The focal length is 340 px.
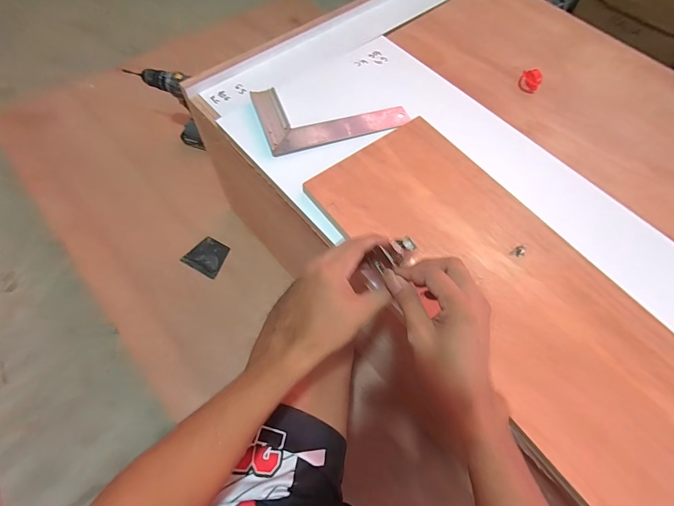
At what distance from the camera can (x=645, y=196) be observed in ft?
1.835

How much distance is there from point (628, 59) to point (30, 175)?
4.978 ft

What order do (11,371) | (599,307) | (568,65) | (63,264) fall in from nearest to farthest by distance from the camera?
(599,307)
(568,65)
(11,371)
(63,264)

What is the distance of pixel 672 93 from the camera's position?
62.2 cm

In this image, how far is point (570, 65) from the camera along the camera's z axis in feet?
2.229

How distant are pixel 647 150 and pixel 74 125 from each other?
4.640 ft

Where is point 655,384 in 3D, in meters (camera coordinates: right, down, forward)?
(0.366, 0.151, 0.386)

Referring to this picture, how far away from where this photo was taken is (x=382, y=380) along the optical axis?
0.747 m

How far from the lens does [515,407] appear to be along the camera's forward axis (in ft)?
1.246

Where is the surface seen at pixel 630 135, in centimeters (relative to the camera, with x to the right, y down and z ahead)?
(51.7, -20.7, 59.2)

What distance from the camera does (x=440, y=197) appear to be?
1.596 ft

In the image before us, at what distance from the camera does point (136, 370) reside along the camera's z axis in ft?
2.679

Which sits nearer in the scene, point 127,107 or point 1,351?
point 1,351

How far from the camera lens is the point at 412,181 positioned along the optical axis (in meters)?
0.499

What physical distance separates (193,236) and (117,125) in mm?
469

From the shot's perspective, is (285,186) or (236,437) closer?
(236,437)

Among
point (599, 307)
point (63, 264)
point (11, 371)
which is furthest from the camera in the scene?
point (63, 264)

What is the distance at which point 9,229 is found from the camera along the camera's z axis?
990 millimetres

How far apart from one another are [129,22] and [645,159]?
187.8 cm

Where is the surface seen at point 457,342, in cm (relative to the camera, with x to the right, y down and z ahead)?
(10.3, 7.7, 28.8)

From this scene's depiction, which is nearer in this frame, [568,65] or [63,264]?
[568,65]

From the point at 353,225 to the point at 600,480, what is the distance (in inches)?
15.34

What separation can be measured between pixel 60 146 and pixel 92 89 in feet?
0.694
